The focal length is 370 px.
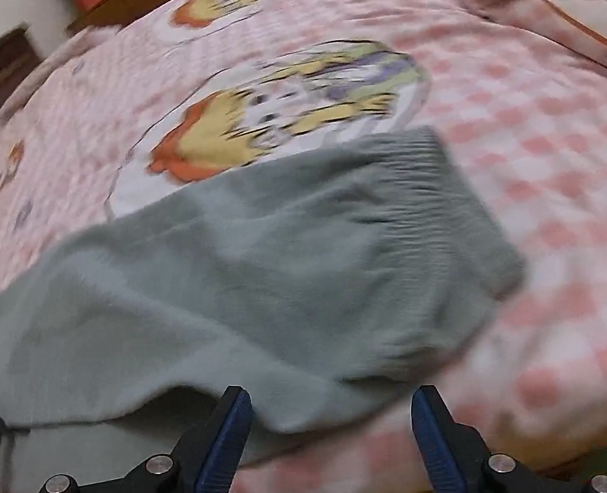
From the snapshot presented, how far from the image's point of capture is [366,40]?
13.87 inches

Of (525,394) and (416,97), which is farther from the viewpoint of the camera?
(416,97)

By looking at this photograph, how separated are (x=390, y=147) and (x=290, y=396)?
13.3cm

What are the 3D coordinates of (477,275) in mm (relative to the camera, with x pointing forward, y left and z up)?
(142, -73, -11)

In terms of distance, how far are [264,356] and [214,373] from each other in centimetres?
2.4

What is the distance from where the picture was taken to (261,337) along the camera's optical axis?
0.555ft

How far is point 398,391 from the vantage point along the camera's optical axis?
0.133 m

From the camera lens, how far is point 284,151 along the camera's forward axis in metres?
0.271

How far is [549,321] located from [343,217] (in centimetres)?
11.0

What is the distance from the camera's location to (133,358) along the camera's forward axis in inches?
7.36

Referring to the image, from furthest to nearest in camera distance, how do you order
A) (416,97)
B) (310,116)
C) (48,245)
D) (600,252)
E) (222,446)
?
(48,245) → (310,116) → (416,97) → (600,252) → (222,446)

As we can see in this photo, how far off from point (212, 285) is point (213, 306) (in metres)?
0.012

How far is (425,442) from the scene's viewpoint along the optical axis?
0.089 metres

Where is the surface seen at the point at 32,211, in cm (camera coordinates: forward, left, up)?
(46.6, 43.5, 7.5)

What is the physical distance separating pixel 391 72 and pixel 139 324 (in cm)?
28.4

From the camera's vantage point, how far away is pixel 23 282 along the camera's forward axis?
10.81 inches

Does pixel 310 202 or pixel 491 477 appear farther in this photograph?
pixel 310 202

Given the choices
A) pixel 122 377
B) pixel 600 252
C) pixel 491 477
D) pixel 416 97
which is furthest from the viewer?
pixel 416 97

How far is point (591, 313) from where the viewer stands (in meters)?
0.118

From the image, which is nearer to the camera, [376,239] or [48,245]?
[376,239]

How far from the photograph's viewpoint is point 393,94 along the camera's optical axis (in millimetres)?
272

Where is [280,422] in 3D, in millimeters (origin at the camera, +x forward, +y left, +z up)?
(131, 10, -69)

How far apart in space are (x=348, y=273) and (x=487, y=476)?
113 mm
